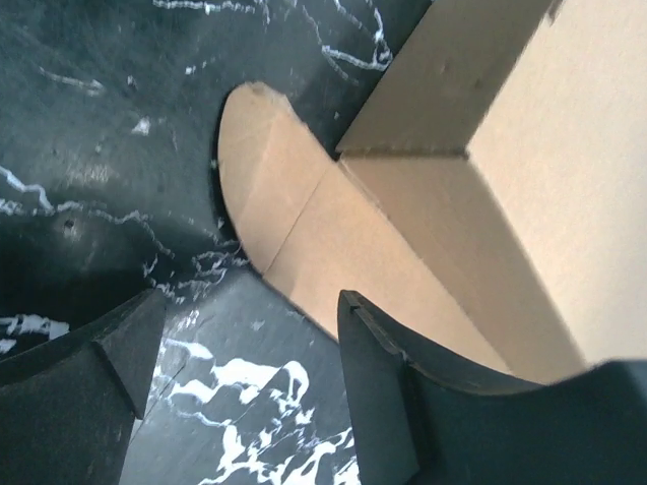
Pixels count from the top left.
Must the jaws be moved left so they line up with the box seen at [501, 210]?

no

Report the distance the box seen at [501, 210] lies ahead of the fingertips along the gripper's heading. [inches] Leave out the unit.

0.9

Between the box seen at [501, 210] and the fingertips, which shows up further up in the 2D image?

the box seen at [501, 210]

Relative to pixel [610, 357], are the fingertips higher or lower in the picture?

higher

